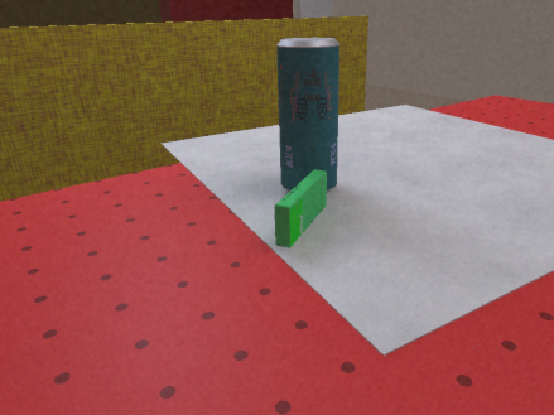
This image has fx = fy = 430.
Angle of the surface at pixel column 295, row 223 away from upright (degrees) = 0
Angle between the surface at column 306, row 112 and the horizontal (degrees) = 90
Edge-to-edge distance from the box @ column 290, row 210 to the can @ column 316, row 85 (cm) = 1.4
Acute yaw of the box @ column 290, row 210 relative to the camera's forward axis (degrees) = 26
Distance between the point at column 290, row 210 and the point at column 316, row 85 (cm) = 11.4
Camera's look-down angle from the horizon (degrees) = 25
